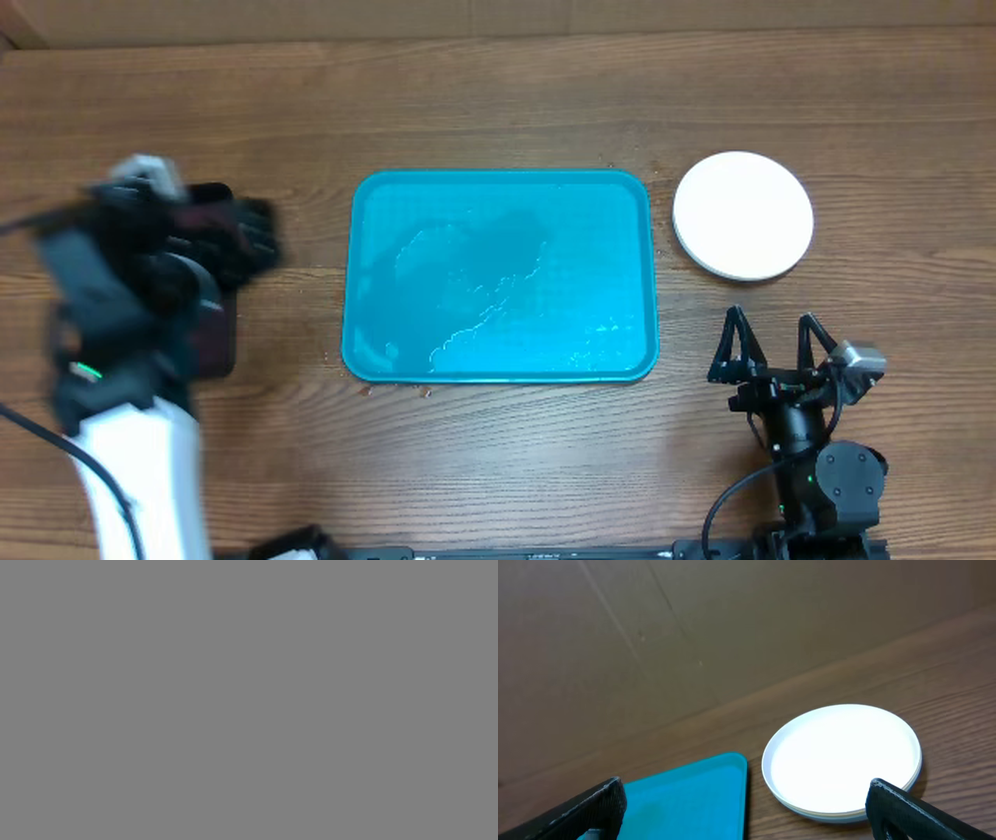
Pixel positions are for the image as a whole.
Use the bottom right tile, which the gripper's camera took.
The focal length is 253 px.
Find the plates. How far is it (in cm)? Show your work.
Pixel: (842, 755)
Edges: (780, 802), (902, 720)
Apparent size = √((902 − 780)² + (802 − 720)²) = 147 px
Actual size ≈ 17.9 cm
Distance from the camera = focal length × actual size ÷ apparent size = 253 × 17.9 ÷ 147 = 30.8 cm
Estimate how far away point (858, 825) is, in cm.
25.1
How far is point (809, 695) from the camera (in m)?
0.51
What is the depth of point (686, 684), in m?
0.65
